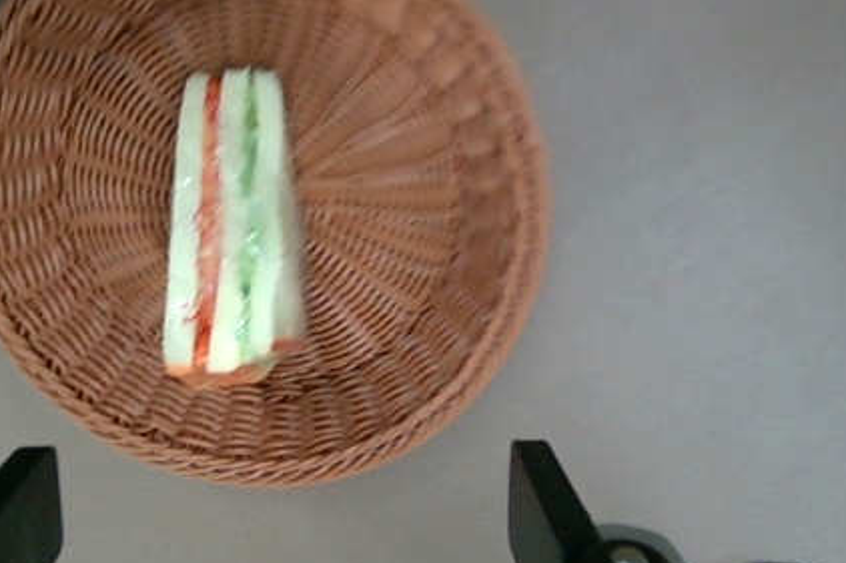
Operator: Which object has the smaller footprint in reality, the sandwich or the basket @ (419,71)?
Robot: The sandwich.
Operator: Which way across the photo must the basket @ (419,71) be dragged so that it reaches the sandwich? Answer right or left.
Robot: Left.
Operator: The basket @ (419,71) stays where it is. Does the sandwich need to move up or down in the image to get there?
Robot: Up.
